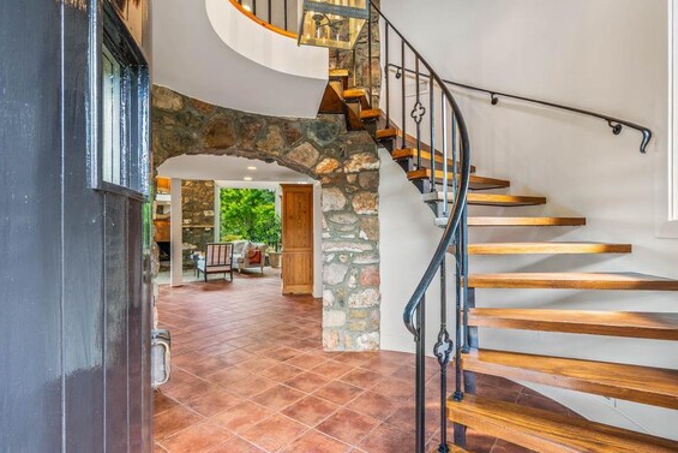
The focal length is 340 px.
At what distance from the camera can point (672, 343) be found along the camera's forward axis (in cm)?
166

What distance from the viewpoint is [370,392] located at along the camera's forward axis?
2.45 meters

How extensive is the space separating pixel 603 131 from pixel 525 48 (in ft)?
3.23

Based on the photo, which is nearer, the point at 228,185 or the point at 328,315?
the point at 328,315

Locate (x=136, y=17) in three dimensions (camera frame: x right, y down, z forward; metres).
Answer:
(-0.63, -0.65, 1.10)

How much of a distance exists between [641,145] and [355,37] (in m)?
1.65

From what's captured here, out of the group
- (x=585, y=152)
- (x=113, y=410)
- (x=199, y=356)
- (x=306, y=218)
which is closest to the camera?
(x=113, y=410)

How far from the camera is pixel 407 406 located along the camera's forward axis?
7.35 feet

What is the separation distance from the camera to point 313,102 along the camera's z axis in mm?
2832

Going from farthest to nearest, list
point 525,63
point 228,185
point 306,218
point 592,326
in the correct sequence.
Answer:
point 228,185, point 306,218, point 525,63, point 592,326

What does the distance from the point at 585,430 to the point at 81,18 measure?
1.91 metres

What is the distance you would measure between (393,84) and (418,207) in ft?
4.45

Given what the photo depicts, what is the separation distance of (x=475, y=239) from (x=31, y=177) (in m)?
2.82

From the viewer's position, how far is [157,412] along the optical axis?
2.22 meters

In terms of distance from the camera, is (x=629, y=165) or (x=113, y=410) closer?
(x=113, y=410)

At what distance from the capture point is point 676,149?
1.60 meters

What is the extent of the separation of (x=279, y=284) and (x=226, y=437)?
532 centimetres

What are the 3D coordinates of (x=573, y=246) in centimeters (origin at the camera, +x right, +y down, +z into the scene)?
(121, 11, 172)

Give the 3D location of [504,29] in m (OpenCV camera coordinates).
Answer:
(1.35, -1.60, 2.76)

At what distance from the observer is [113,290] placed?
2.90 ft

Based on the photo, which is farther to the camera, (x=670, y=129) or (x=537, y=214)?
(x=537, y=214)

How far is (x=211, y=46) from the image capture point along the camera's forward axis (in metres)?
2.07

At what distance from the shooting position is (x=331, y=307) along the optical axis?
328cm
